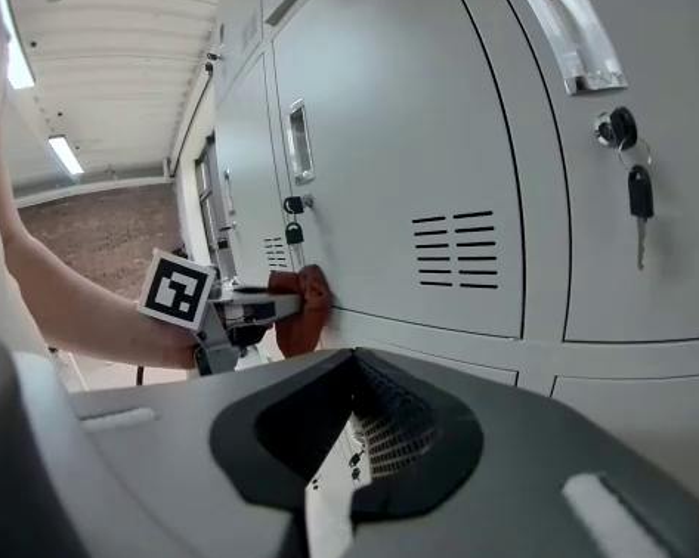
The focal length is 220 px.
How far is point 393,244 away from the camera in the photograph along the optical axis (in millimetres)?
203

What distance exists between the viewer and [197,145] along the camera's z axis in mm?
2753

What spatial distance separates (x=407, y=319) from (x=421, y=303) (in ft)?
0.088

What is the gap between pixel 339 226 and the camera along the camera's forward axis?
9.62 inches

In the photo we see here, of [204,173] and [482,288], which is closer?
[482,288]

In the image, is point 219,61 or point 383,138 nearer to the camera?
point 383,138

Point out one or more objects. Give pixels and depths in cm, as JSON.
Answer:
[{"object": "cloth", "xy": [303, 334], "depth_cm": 29.9}]

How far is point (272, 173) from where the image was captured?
0.306 metres

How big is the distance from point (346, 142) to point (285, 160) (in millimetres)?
118

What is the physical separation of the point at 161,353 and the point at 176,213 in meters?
4.932

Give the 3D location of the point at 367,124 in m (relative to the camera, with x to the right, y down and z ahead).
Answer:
(0.016, -0.144, 0.177)

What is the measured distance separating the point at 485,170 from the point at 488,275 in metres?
0.078

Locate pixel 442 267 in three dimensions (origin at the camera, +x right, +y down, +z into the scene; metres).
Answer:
(0.077, -0.008, 0.178)

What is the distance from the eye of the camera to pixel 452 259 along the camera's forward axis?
0.169 meters

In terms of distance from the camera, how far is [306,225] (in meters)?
0.284

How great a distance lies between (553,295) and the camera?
12.4cm

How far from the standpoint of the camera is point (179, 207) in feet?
11.878

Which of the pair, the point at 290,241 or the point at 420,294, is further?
the point at 290,241
